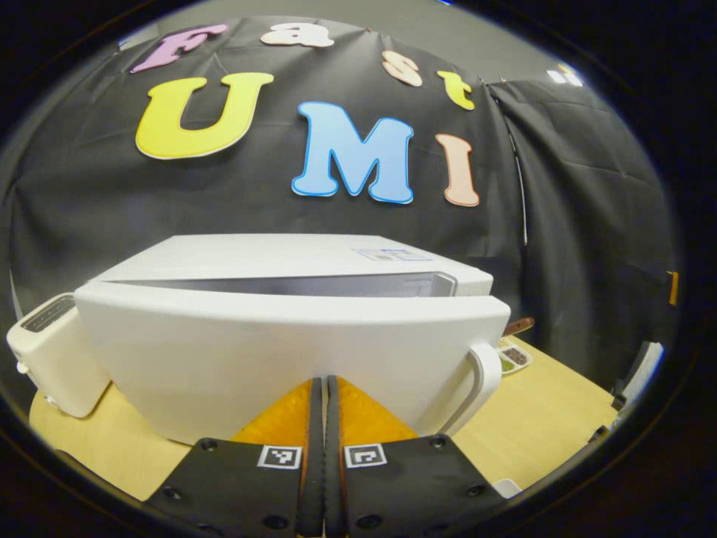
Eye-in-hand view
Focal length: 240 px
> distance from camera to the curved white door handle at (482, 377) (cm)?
13.3 cm
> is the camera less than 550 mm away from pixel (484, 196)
Nope
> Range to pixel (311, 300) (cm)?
13.5 cm
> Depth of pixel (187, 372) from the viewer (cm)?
11.0 cm
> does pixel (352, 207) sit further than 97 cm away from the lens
Nope
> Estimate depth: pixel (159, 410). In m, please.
0.111 m
